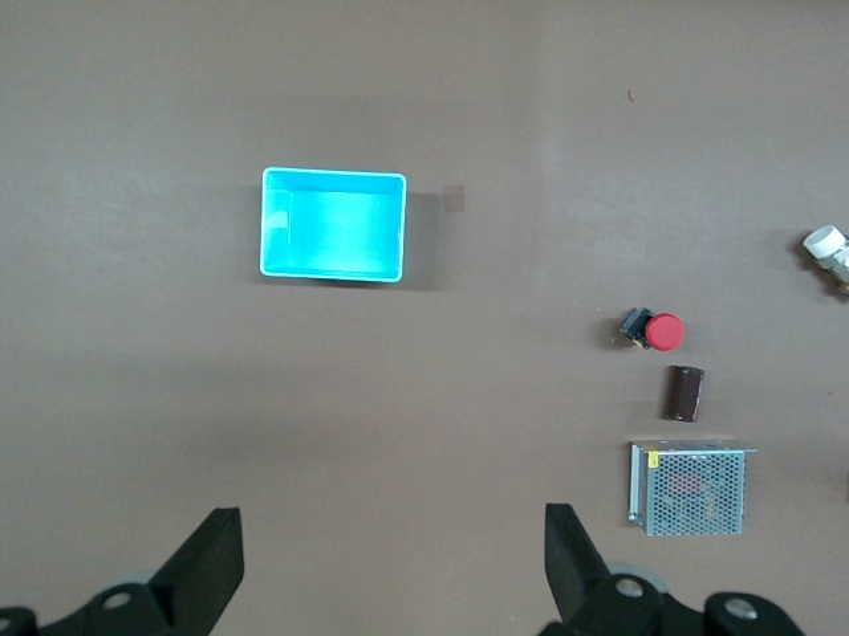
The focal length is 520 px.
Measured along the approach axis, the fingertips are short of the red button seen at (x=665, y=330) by 36.7 centimetres.
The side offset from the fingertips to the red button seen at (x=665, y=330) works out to 25.3 centimetres to the right.
